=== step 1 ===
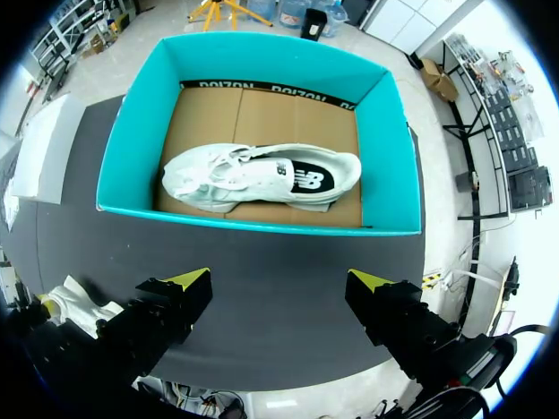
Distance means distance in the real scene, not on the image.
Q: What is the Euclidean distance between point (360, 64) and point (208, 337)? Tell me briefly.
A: roughly 570 millimeters
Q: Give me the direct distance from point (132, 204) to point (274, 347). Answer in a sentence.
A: My estimate is 361 millimeters.
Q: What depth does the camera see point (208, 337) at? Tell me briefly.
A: Approximately 288 millimeters.
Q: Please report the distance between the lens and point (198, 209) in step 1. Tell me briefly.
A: Roughly 301 millimeters from the viewpoint.
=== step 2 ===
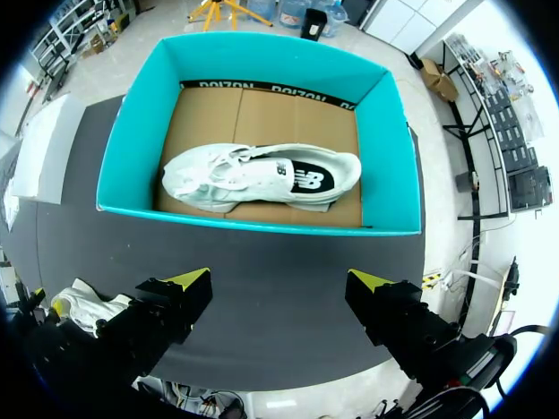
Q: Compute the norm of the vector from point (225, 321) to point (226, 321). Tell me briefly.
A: Approximately 3 millimeters.
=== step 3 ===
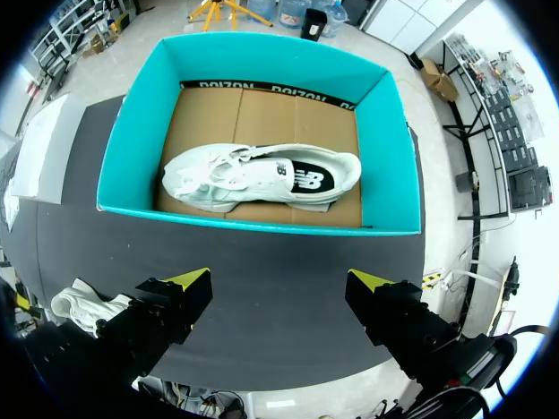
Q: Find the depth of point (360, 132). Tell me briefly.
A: About 353 millimeters from the camera.
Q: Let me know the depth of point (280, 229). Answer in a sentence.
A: Point (280, 229) sits about 172 millimeters away.
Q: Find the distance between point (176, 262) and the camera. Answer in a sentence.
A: That's 294 millimeters.
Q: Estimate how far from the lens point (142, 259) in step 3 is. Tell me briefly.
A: Somewhere near 282 millimeters.
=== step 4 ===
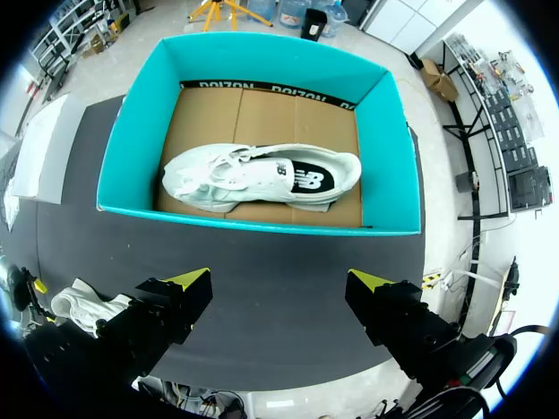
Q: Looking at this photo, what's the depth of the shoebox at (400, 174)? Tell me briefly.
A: Maybe 242 millimeters.
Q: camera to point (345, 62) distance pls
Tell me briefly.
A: 236 millimeters, roughly.
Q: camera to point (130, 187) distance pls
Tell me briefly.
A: Somewhere near 208 millimeters.
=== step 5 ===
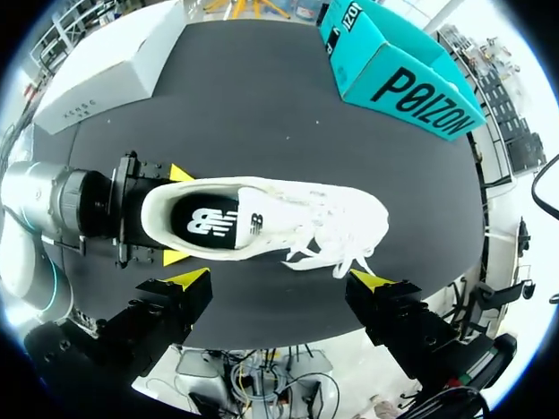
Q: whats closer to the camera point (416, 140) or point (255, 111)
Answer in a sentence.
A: Point (255, 111) is in front.
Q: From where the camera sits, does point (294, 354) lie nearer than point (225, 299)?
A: no
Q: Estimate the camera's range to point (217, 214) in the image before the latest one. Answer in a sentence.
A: Point (217, 214) in the image before the latest one sits about 304 millimeters away.
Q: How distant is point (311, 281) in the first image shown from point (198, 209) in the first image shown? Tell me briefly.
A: About 237 millimeters, straight-line.
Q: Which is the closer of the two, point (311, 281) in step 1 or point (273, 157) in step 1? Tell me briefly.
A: Should be point (273, 157) in step 1.
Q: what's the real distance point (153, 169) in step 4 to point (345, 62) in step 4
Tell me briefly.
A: About 381 millimeters.
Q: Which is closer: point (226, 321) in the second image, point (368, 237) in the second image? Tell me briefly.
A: Looks like point (226, 321) in the second image.
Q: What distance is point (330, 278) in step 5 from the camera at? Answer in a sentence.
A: I'd estimate 260 millimeters.
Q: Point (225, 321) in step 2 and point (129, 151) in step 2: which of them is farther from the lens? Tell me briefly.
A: Probably point (225, 321) in step 2.
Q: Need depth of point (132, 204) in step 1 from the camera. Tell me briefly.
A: Estimated at 215 millimeters.
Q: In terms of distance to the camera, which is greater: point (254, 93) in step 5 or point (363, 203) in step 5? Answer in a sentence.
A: Point (254, 93) in step 5 sits farther back.
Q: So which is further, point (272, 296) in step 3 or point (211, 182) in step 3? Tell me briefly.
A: Point (272, 296) in step 3.
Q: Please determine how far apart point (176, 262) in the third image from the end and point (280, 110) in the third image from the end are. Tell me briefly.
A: About 351 millimeters, straight-line.
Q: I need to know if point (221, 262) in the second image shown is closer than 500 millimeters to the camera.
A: yes
